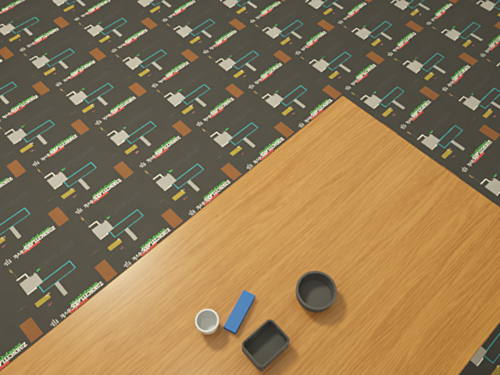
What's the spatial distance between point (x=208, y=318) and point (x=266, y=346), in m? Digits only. 0.13
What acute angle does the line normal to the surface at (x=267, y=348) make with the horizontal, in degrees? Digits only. 90
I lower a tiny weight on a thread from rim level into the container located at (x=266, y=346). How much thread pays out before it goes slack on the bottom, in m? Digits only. 0.03
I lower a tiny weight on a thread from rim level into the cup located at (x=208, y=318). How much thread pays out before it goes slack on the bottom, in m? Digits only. 0.03
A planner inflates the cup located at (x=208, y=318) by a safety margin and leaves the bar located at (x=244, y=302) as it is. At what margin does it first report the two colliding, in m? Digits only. 0.01
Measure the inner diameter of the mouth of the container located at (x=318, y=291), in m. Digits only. 0.08
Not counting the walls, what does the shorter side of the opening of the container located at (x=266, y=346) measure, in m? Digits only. 0.06
